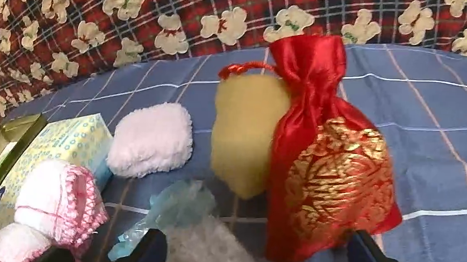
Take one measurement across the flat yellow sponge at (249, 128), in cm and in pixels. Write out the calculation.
Real size: about 6.9 cm
Opposite edges: (242, 199), (255, 74)
Size in the image = sqrt((255 - 242)^2 + (199 - 74)^2) = 126 px
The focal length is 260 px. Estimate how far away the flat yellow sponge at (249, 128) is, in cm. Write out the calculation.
Depth = focal length * real size / size in the image = 260 * 6.9 / 126 = 14.2 cm
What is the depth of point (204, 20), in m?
0.337
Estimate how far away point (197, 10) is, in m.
0.322
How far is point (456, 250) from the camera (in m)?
0.114
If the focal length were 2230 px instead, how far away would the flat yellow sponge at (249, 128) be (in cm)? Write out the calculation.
Depth = focal length * real size / size in the image = 2230 * 6.9 / 126 = 122.1 cm
